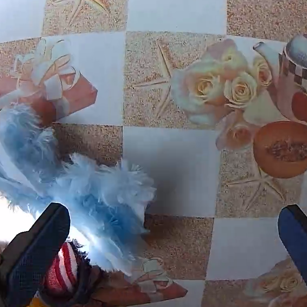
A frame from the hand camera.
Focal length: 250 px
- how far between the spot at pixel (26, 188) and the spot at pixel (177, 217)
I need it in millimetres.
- 110 mm
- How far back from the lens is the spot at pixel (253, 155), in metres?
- 0.161 m
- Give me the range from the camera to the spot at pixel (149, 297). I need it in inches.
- 7.9 in
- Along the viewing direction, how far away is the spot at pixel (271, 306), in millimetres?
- 191 mm
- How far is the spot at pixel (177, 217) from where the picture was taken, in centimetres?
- 17.8 cm
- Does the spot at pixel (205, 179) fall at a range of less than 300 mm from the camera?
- yes
